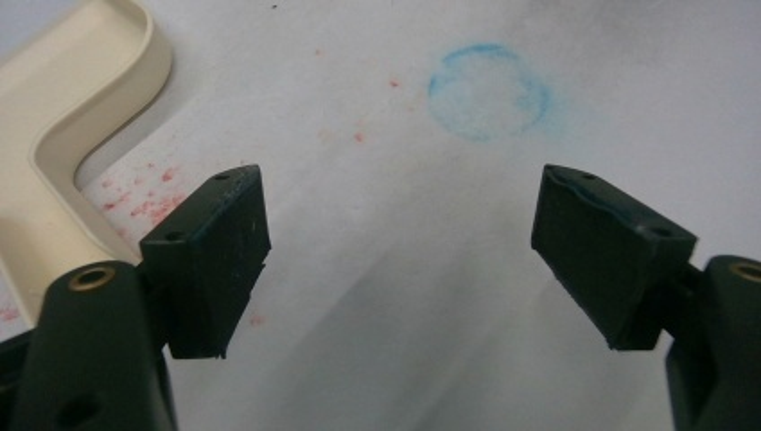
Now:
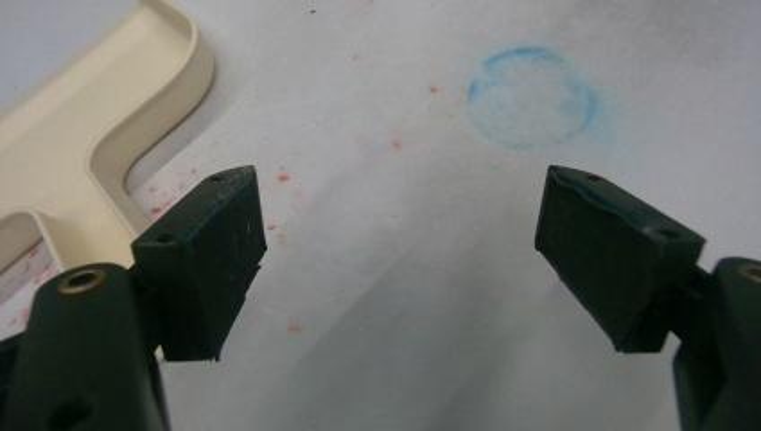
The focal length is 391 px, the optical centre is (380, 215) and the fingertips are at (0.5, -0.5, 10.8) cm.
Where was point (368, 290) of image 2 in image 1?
[342, 283]
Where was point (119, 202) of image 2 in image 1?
[69, 197]
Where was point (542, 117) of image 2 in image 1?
[499, 111]
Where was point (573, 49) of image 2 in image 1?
[527, 47]
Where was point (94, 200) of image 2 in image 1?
[40, 195]
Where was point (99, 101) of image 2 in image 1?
[46, 93]
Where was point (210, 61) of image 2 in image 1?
[168, 55]
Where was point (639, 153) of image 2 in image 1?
[588, 144]
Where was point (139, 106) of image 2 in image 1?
[89, 98]
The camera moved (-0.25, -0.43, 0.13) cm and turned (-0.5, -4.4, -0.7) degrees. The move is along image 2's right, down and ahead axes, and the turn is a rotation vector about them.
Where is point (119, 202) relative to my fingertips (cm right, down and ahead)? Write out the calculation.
Match in image 1: (69, 197)
Lens distortion: small
With the camera's turn undone = (69, 197) rotated by (0.5, 4.4, 0.7) degrees = (115, 191)
Shift in y = 191 - 202 = -11 px
Pixels from centre = 191 - 215 = -24 px
Depth = (focal length × move down - pixels from centre × move ahead) / shift = (391 × (-0.43) - (-24) × 0.13) / (-11) = (-168.13 - (-3.12)) / (-11) = -165.01 / (-11) = 15.0 cm
Right of the camera = (x - centre x) × depth / focal length = (119 - 380) × 15.0 / 391 = -10.0 cm
Down from the camera = (y - centre y) × depth / focal length = (202 - 215) × 15.0 / 391 = -0.5 cm
From the fingertips = (right, down, depth) - fingertips = (-10.0, -0.5, 15.0) - (0.5, -0.5, 10.8) = (-10.5, 0.0, 4.2) cm
Between the fingers? no
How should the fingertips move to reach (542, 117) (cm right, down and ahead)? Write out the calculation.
Match in image 1: (499, 111)
Lens distortion: small
With the camera's turn undone = (499, 111) rotated by (0.5, 4.4, 0.7) degrees = (534, 106)
Shift in y = 106 - 117 = -11 px
Pixels from centre = 106 - 215 = -109 px
Depth = (focal length × move down - pixels from centre × move ahead) / shift = (391 × (-0.43) - (-109) × 0.13) / (-11) = (-168.13 - (-14.17)) / (-11) = -153.96 / (-11) = 14.0 cm
Right of the camera = (x - centre x) × depth / focal length = (542 - 380) × 14.0 / 391 = 5.8 cm
Down from the camera = (y - centre y) × depth / focal length = (117 - 215) × 14.0 / 391 = -3.5 cm
From the fingertips = (right, down, depth) - fingertips = (5.8, -3.5, 14.0) - (0.5, -0.5, 10.8) = (5.3, -3.0, 3.2) cm
Between the fingers? no
